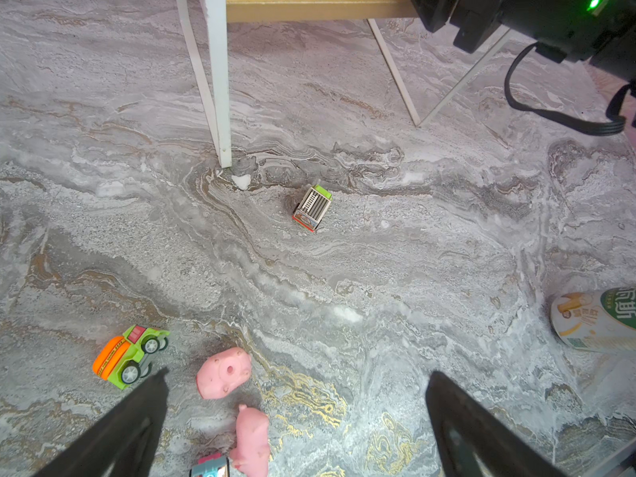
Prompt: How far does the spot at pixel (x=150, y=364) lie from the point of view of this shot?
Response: about 22.3 centimetres

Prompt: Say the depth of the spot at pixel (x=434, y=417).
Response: about 9.5 centimetres

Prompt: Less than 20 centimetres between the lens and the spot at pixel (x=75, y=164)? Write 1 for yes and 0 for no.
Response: 0

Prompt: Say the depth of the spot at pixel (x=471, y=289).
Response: about 35.0 centimetres

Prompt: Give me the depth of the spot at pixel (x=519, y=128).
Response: about 46.7 centimetres

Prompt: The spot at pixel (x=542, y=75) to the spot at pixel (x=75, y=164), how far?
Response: about 75.4 centimetres

